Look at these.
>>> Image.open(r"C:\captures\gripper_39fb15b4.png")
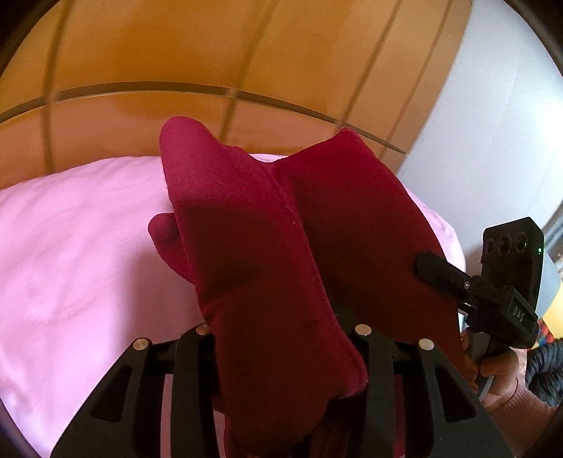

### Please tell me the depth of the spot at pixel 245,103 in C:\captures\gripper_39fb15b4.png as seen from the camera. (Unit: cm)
41.4 centimetres

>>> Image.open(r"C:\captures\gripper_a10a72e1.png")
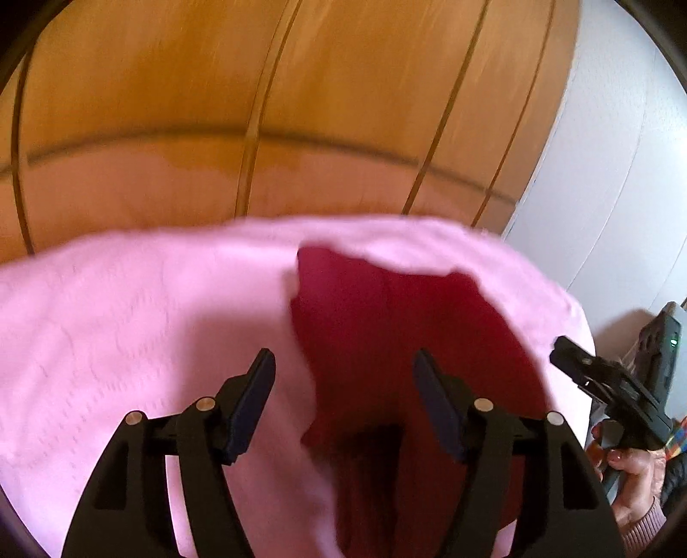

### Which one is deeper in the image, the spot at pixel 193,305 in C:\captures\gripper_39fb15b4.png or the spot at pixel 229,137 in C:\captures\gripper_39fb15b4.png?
the spot at pixel 229,137 in C:\captures\gripper_39fb15b4.png

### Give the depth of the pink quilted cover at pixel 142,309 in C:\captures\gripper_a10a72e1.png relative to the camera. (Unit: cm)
20.2 centimetres

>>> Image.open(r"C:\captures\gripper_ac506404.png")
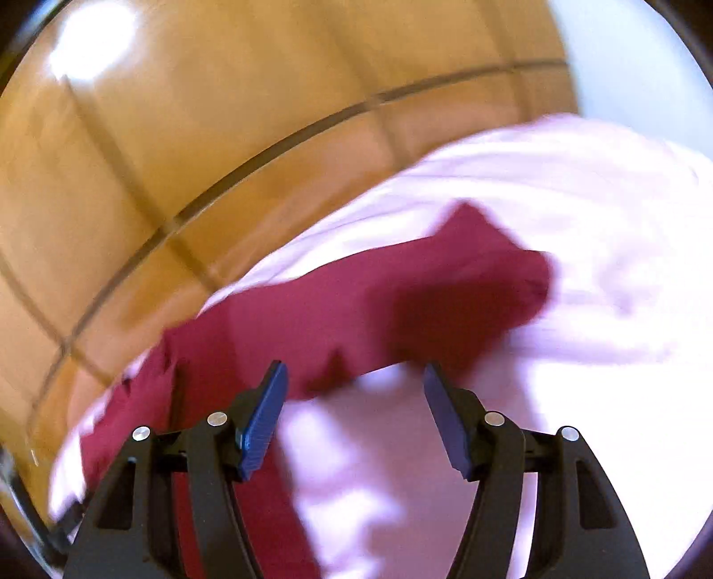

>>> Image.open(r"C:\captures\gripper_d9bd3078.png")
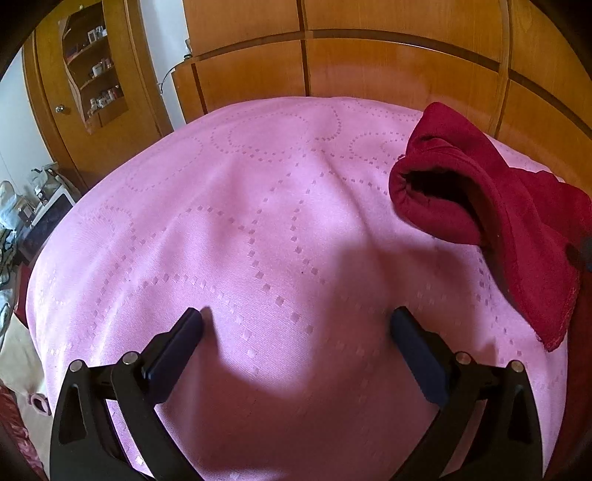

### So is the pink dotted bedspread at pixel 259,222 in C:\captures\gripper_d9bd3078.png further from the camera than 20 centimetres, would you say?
no

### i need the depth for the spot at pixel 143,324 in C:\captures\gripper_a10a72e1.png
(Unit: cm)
19.0 centimetres

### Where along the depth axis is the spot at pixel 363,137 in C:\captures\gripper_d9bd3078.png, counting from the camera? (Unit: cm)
20.4 centimetres

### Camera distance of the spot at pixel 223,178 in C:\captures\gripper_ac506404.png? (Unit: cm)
34.8 centimetres

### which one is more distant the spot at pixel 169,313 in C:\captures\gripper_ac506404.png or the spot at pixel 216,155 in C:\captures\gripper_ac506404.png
the spot at pixel 169,313 in C:\captures\gripper_ac506404.png

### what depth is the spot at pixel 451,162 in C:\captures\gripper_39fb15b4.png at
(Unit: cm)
85.7 centimetres

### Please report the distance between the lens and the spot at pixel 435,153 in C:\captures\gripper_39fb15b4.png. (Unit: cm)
93.0 centimetres

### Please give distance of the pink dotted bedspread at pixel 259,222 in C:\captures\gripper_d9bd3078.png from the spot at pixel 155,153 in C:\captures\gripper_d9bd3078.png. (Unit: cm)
21.7 centimetres

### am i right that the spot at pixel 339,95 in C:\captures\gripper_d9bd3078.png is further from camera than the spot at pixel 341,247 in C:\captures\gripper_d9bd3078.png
yes

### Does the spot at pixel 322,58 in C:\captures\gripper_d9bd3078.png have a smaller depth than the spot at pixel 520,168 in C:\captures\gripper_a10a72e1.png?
yes

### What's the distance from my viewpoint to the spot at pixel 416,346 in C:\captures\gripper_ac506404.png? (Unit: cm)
17.1 centimetres

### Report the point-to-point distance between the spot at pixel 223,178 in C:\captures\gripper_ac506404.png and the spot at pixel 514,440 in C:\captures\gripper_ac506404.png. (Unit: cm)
43.1 centimetres

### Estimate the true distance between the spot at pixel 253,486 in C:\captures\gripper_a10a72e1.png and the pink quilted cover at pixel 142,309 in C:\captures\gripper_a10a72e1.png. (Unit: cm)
18.8 centimetres

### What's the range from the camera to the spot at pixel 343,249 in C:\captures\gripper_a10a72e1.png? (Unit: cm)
37.8 centimetres

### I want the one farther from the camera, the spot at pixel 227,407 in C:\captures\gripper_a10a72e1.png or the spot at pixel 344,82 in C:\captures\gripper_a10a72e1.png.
the spot at pixel 344,82 in C:\captures\gripper_a10a72e1.png

